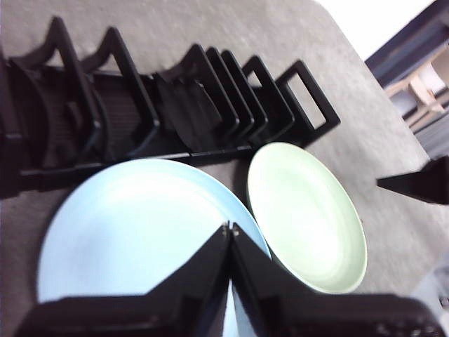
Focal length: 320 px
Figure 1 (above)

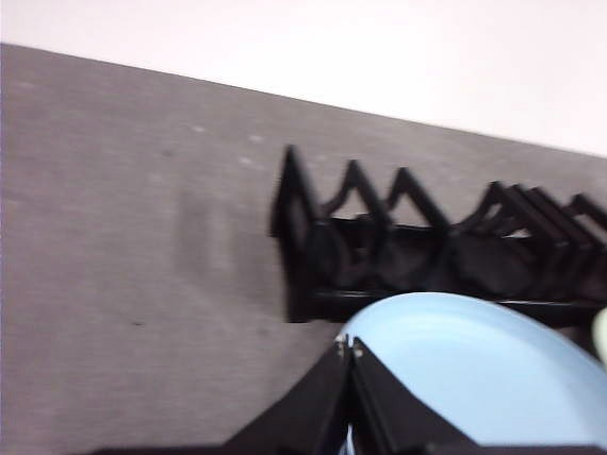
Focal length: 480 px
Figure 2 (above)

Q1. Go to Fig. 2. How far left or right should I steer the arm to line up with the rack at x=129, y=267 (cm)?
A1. Maybe 14.7 cm to the left.

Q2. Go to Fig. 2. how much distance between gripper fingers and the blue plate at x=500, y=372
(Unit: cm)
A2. About 23.5 cm.

